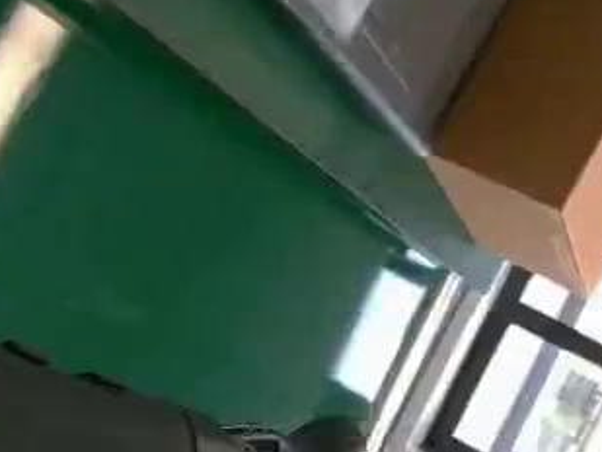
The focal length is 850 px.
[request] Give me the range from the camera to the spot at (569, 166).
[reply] About 21.2 inches.
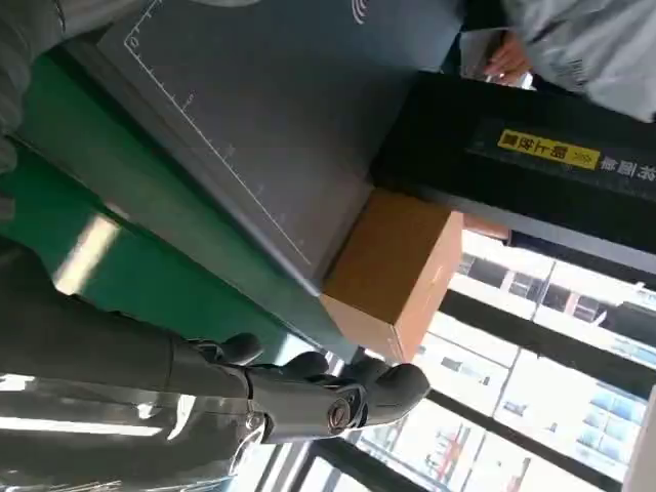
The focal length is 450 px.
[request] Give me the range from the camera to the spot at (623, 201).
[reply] About 16.7 inches.
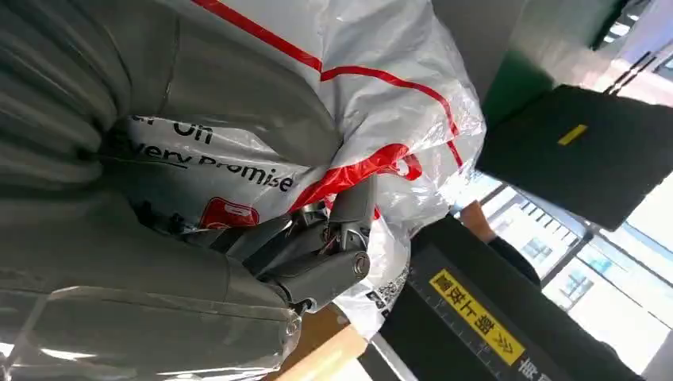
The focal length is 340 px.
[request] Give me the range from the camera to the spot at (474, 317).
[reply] About 12.4 inches.
